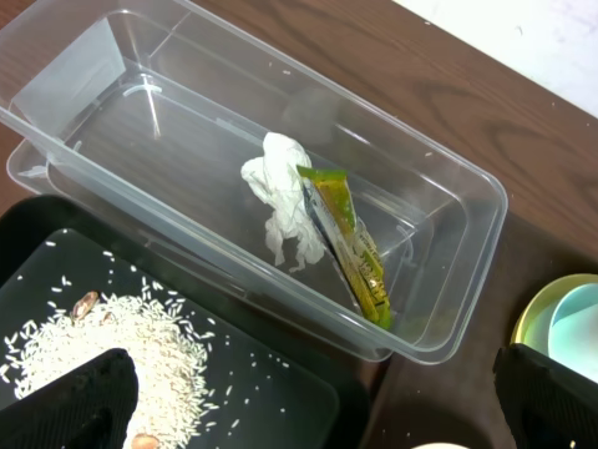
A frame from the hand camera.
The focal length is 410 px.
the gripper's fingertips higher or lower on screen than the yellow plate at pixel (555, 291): lower
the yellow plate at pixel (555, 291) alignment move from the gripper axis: right by 21 cm, then down by 13 cm
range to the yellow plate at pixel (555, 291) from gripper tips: 32 cm
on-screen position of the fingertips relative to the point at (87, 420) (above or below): above
